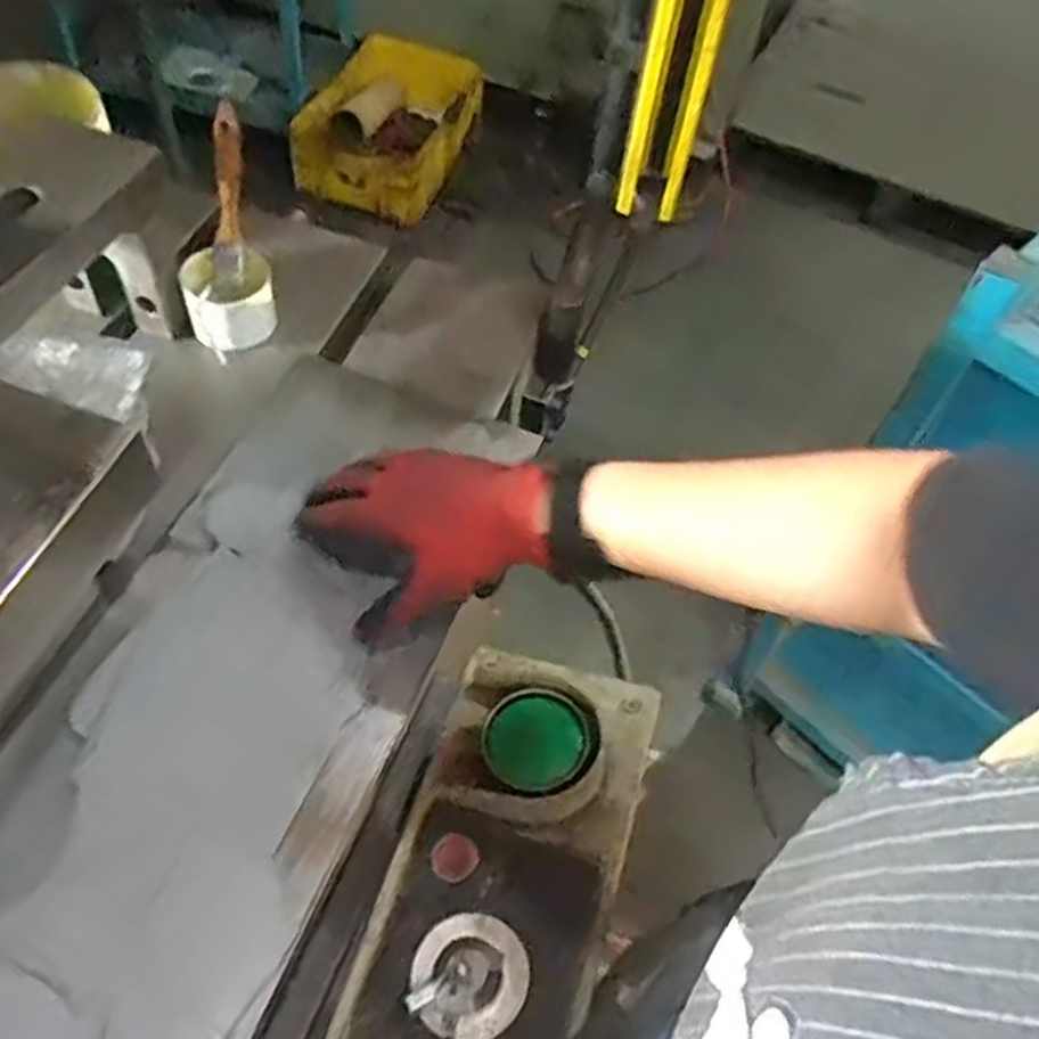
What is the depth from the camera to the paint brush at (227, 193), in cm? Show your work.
Edge pixels: (229, 100), (228, 288)
Physical size across the line of sight ≈ 14.3 cm
Size in the image = √((229 − 228)² + (288 − 100)²) = 188 px
Focal length ≈ 900 px
Distance = focal length × physical size ÷ size in the image = 900 × 14.3 ÷ 188 = 68.5 cm
